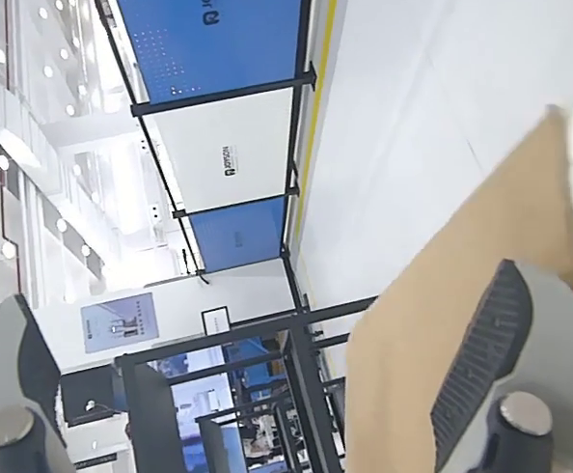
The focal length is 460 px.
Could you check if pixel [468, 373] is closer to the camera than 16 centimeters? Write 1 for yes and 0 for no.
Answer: 1
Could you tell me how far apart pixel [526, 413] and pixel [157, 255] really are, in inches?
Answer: It comes to 234.6 inches.
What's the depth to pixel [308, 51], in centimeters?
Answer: The camera is 281.4 centimeters from pixel [308, 51].
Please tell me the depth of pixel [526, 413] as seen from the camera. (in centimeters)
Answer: It's 7.3 centimeters away.
